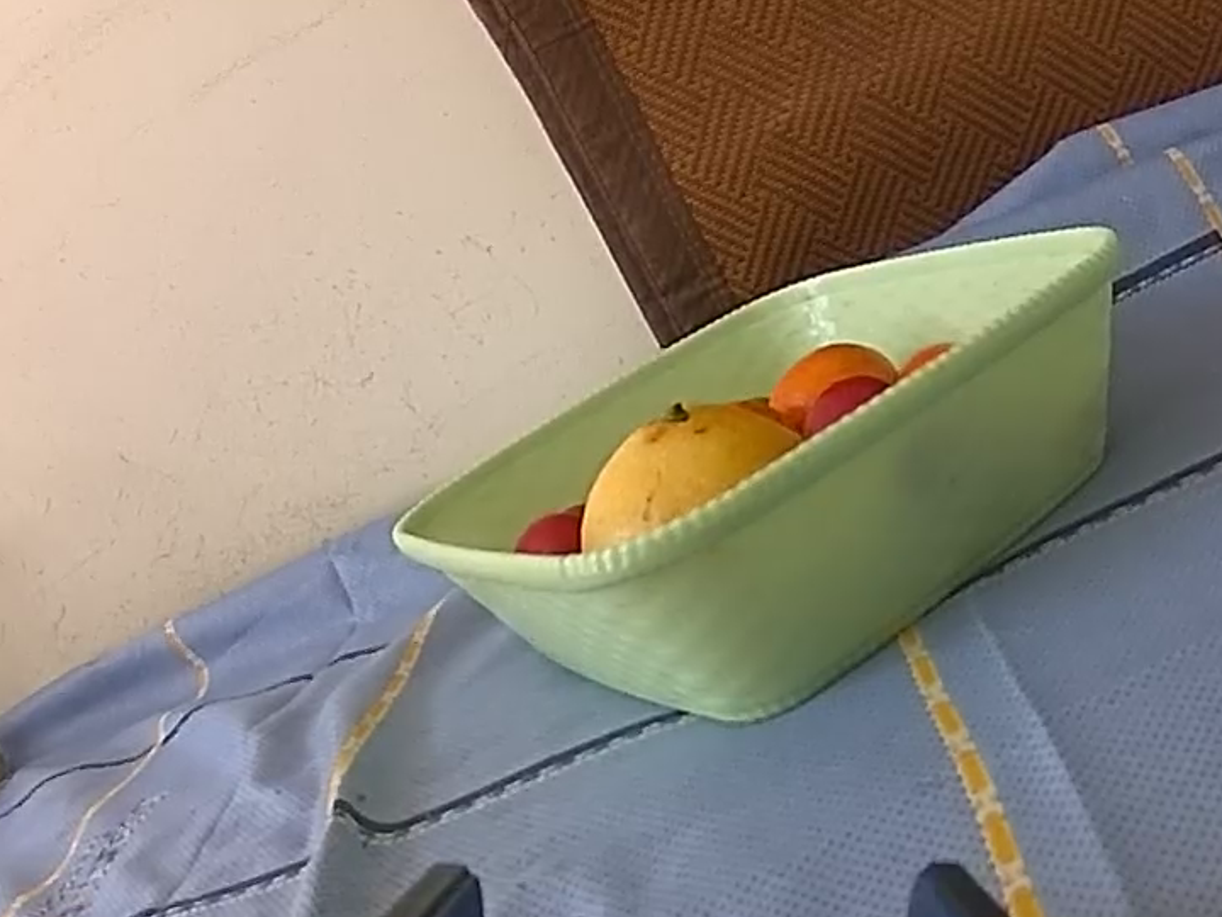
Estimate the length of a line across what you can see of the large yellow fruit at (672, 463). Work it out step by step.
Real size ~ 4.7 cm
Edges: (583, 515), (760, 414)
Apparent size = sqrt((760 - 583)**2 + (515 - 414)**2) = 204 px
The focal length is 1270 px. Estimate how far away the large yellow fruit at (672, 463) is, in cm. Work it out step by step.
Distance from the camera = focal length * real size / apparent size = 1270 * 4.7 / 204 = 29.3 cm
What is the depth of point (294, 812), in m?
0.353
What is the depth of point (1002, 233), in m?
0.467
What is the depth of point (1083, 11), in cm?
45.5
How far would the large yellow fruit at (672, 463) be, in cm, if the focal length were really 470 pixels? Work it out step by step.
Distance from the camera = focal length * real size / apparent size = 470 * 4.7 / 204 = 10.8 cm
